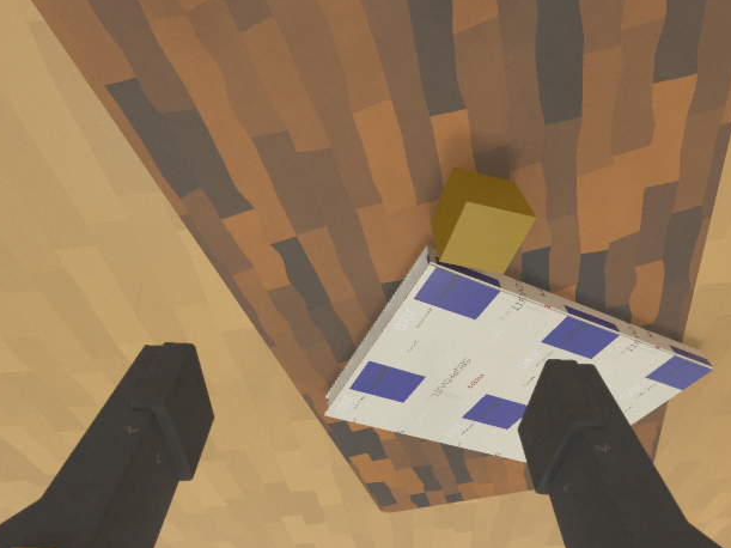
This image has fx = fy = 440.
The estimated depth of the block at pixel column 480, row 221 from the camera is 16.4 centimeters.
The book at pixel column 491, row 358 appears at a camera distance of 23.7 centimeters.
Point column 172, row 1 lies at roughly 14.2 centimeters from the camera.
Relative to the camera, point column 436, row 180 sits at a depth of 18.4 centimeters.
Relative to point column 328, row 360, point column 669, row 483 is further back by 11.5 centimeters.
The real-world distance between point column 436, row 180 and the book at pixel column 491, row 358 is approximately 10.8 centimeters.
From the camera's viewpoint, the farther of point column 629, row 239 and point column 157, row 334 is point column 157, row 334.
